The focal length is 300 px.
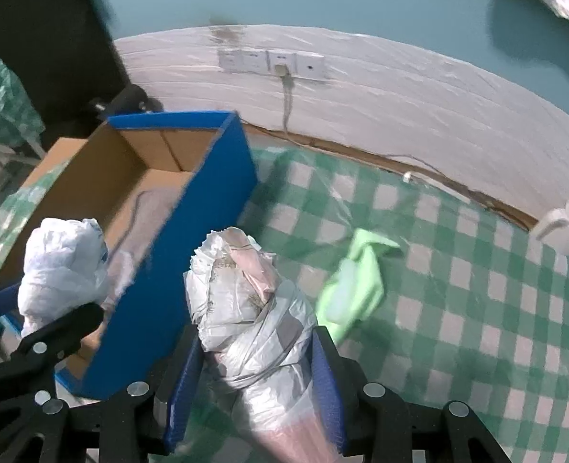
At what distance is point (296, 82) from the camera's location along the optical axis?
0.794 meters

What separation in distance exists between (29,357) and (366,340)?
0.290 m

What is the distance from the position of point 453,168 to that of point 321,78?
0.464m

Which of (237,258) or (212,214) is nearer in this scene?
(237,258)

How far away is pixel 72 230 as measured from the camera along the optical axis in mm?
117

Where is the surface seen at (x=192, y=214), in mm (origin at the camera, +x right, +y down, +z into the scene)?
(-82, -16, 257)

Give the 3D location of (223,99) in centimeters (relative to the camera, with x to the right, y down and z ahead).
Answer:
(-20.5, -47.2, 96.0)

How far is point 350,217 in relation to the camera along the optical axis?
35.5 cm

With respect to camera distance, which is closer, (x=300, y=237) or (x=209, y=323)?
(x=209, y=323)

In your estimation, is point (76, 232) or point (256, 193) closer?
point (76, 232)

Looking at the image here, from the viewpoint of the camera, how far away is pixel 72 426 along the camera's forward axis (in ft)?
0.166

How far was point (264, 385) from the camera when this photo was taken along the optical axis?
9.3cm

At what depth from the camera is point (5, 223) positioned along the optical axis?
0.404 m

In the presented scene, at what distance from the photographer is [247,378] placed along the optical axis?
93 mm

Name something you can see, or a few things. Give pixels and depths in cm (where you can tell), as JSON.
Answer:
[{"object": "white kettle", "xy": [567, 228]}, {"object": "box", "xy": [172, 295], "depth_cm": 24.9}, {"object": "green checked table", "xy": [483, 314], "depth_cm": 28.8}, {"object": "green cloth", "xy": [356, 280], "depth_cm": 29.2}]

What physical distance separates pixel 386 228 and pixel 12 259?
47.0cm

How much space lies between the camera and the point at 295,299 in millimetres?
114

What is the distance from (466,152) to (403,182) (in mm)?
529
